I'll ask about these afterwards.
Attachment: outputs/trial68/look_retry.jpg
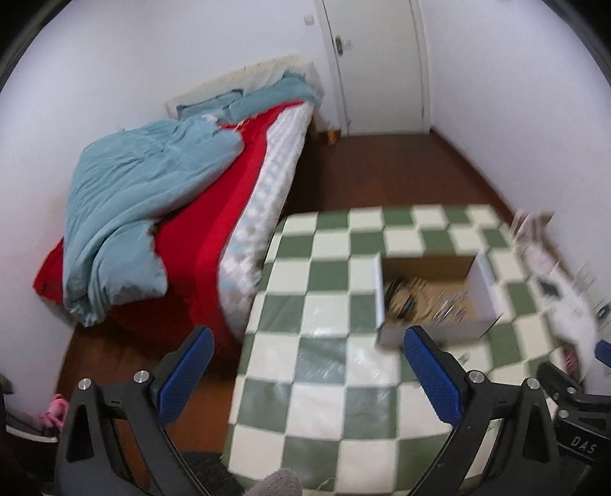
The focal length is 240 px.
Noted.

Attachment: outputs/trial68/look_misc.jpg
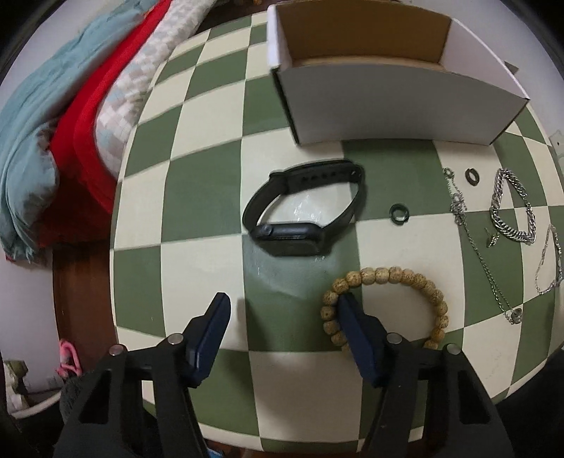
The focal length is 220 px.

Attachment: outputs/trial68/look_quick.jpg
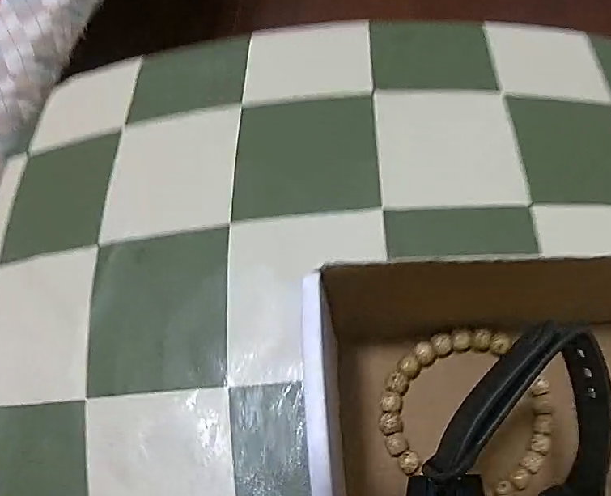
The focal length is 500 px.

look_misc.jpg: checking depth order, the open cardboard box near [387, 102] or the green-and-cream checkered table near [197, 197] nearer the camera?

the open cardboard box

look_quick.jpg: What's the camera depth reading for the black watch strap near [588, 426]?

approximately 11.8 cm

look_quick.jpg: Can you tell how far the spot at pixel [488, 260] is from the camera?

approximately 14.9 cm

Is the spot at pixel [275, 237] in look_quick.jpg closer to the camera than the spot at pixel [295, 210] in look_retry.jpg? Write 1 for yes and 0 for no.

1

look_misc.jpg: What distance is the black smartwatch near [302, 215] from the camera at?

approximately 13.8 cm

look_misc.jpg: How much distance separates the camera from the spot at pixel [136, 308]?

approximately 15.7 cm

